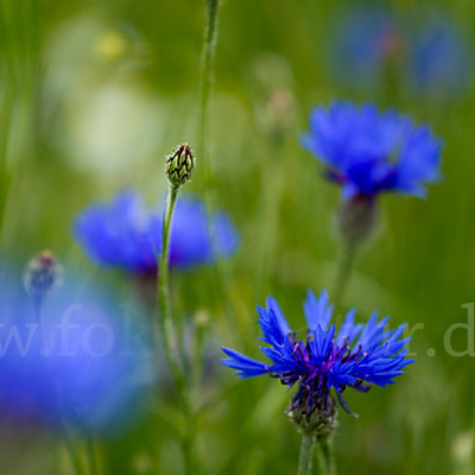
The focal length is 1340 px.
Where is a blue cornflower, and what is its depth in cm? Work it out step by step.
Location: (324, 358)
Endpoints: (222, 362), (412, 360)
Size in pixels = sqrt((412 - 222)^2 + (362 - 360)^2) = 190 px
True size: about 4.0 cm
Depth = focal length * true size / size in pixels = 1340 * 4.0 / 190 = 28.2 cm
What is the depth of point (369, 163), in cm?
37.3
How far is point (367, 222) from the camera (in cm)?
39.8
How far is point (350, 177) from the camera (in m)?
0.376
